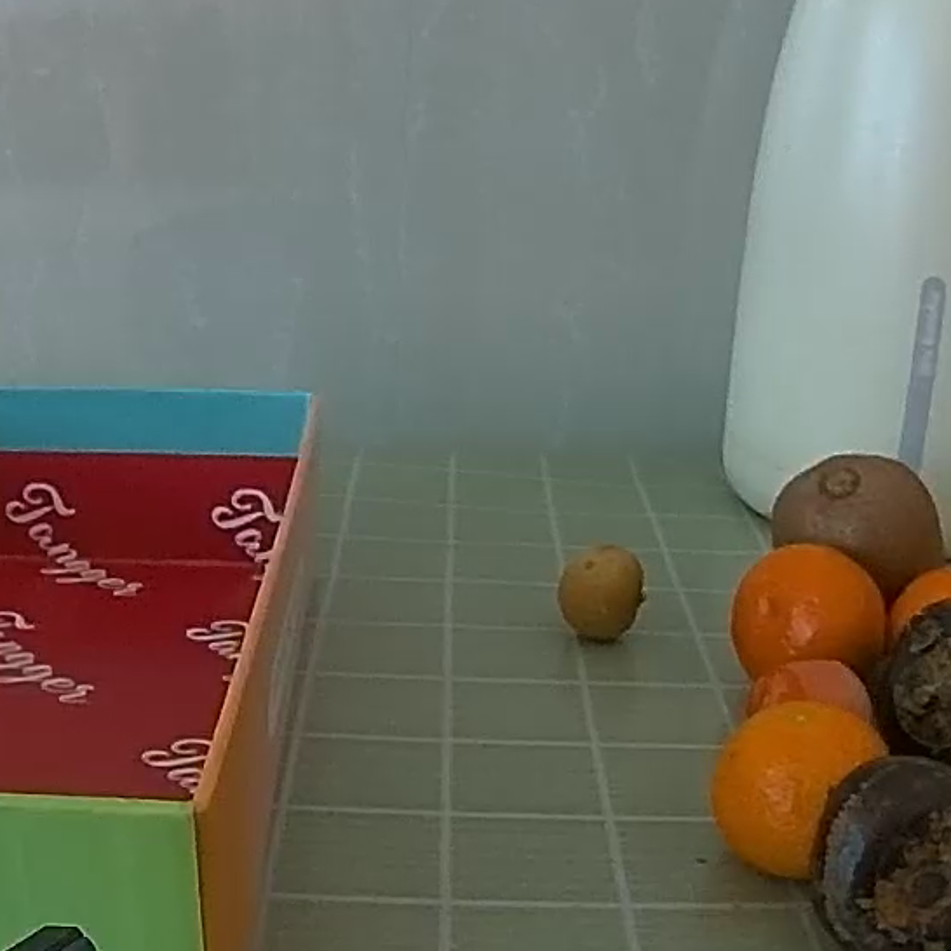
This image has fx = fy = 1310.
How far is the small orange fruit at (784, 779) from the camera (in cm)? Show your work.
True size ≈ 3.6 cm
Edges: (736, 853), (833, 706)
Apparent size = √((833 − 736)² + (853 − 706)²) = 176 px
Depth = focal length × true size / apparent size = 1310 × 3.6 / 176 = 26.8 cm
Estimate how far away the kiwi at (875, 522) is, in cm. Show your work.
True size ≈ 4.8 cm
Edges: (793, 479), (942, 557)
Apparent size = √((942 − 793)² + (557 − 479)²) = 168 px
Depth = focal length × true size / apparent size = 1310 × 4.8 / 168 = 37.4 cm
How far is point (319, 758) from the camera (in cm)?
30.8
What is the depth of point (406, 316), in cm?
53.8
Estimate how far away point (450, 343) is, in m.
0.544
